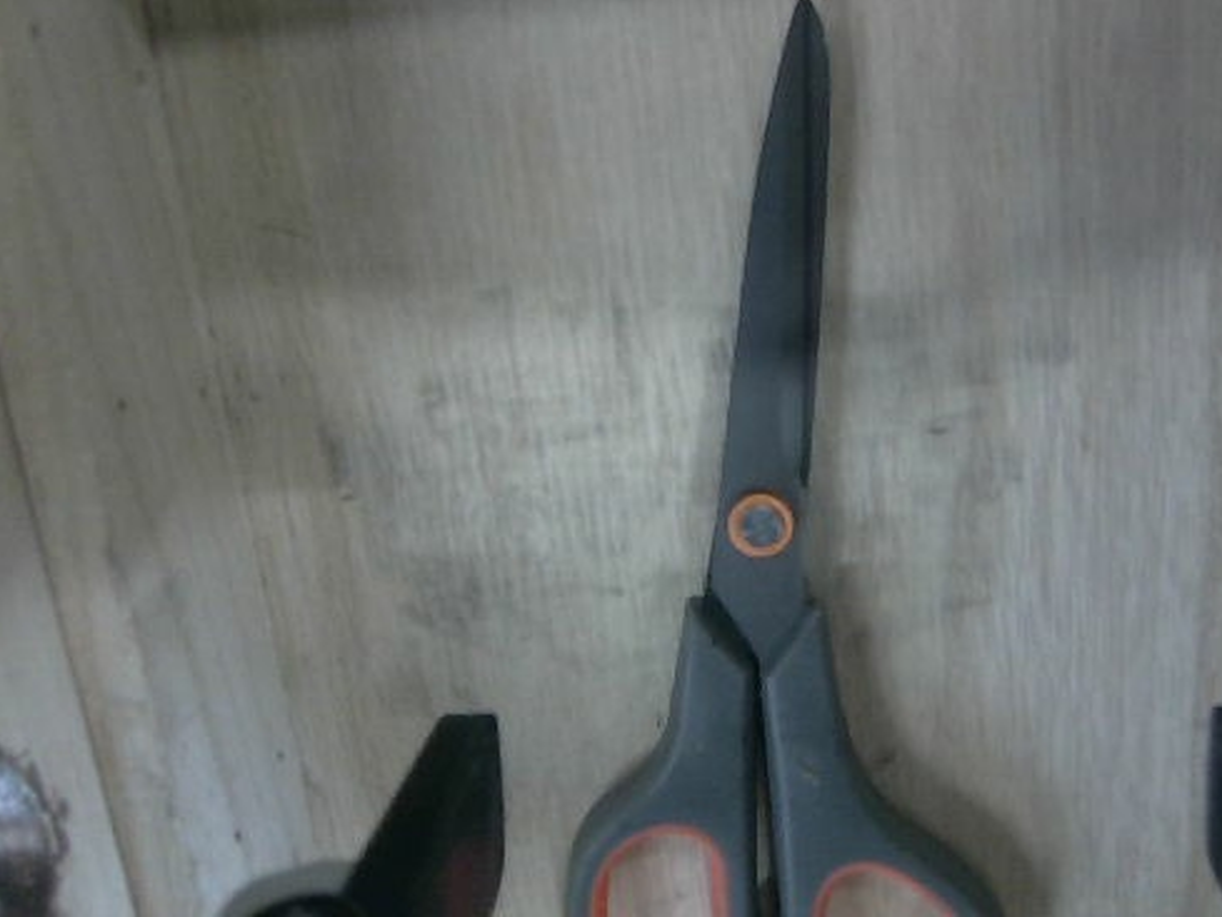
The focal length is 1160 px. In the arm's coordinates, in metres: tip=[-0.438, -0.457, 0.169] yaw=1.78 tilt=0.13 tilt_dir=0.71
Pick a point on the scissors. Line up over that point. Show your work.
Scissors: at (755, 710)
Going straight down, the gripper lands at: (823, 631)
Offset right in the picture ≈ -0.012 m
Offset up in the picture ≈ -0.016 m
Picture right, in the arm's axes = (cos(yaw), sin(yaw)) = (cos(1.78), sin(1.78)) = (-0.208, 0.978)
Picture up, in the arm's axes = (-sin(yaw), cos(yaw)) = (-0.978, -0.208)
Move = offset right × picture right + offset up × picture up = -0.012 × (-0.208, 0.978) + (-0.016) × (-0.978, -0.208) = (0.018, -0.008) m
New position = tip + move = (-0.438, -0.457) + (0.018, -0.008) = (-0.420, -0.465) m
Distance to move = √(0.018² + (-0.008)²) = 0.01970 m
Lined up before moving (within 0.02 m)? 0.01970 < 0.02, so yes
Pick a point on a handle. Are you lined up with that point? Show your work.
Handle: at (693, 790)
Going straight down, the gripper lands at: (823, 631)
Offset right in the picture ≈ -0.023 m
Offset up in the picture ≈ -0.029 m
Picture right, in the arm's axes = (cos(yaw), sin(yaw)) = (cos(1.78), sin(1.78)) = (-0.208, 0.978)
Picture up, in the arm's axes = (-sin(yaw), cos(yaw)) = (-0.978, -0.208)
Move = offset right × picture right + offset up × picture up = -0.023 × (-0.208, 0.978) + (-0.029) × (-0.978, -0.208) = (0.033, -0.016) m
New position = tip + move = (-0.438, -0.457) + (0.033, -0.016) = (-0.405, -0.473) m
Distance to move = √(0.033² + (-0.016)²) = 0.037 m
Lined up (within 0.02 m)? 0.037 ≥ 0.02, so no
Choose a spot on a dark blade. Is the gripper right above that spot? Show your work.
Dark blade: at (778, 336)
Going straight down, the gripper lands at: (823, 631)
Offset right in the picture ≈ -0.007 m
Offset up in the picture ≈ 0.050 m
Picture right, in the arm's axes = (cos(yaw), sin(yaw)) = (cos(1.78), sin(1.78)) = (-0.208, 0.978)
Picture up, in the arm's axes = (-sin(yaw), cos(yaw)) = (-0.978, -0.208)
Move = offset right × picture right + offset up × picture up = -0.007 × (-0.208, 0.978) + 0.050 × (-0.978, -0.208) = (-0.047, -0.017) m
New position = tip + move = (-0.438, -0.457) + (-0.047, -0.017) = (-0.485, -0.474) m
Distance to move = √((-0.047)² + (-0.017)²) = 0.050 m
Lined up (within 0.02 m)? 0.050 ≥ 0.02, so no
